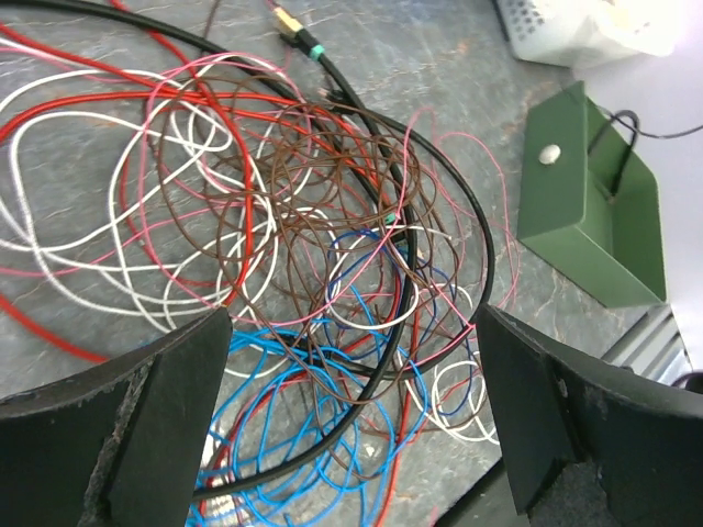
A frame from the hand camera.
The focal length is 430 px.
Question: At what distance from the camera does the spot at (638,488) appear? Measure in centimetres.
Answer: 6.5 cm

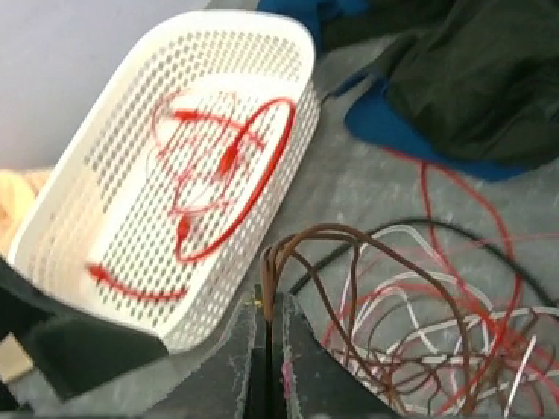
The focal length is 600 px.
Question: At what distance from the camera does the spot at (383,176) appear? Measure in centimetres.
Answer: 55.2 cm

